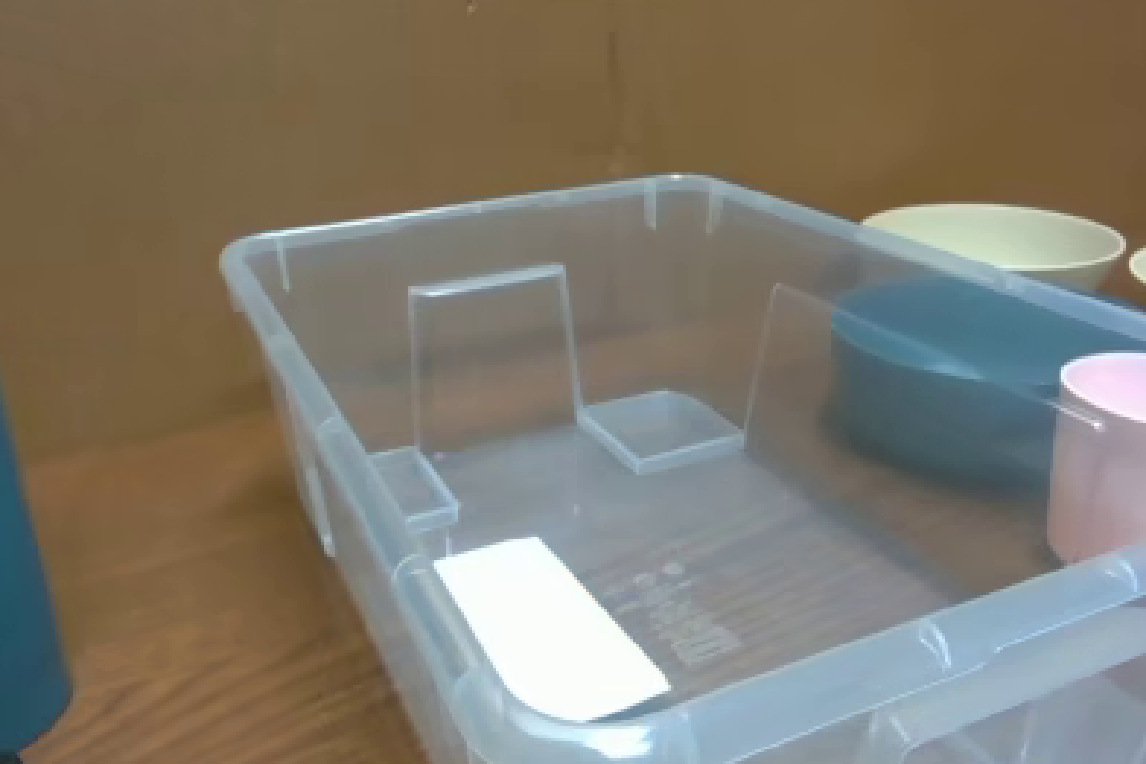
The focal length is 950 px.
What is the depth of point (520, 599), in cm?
40.7
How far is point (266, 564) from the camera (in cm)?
45.8
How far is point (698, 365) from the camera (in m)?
0.568
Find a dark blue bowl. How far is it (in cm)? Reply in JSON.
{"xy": [955, 351], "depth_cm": 38.8}
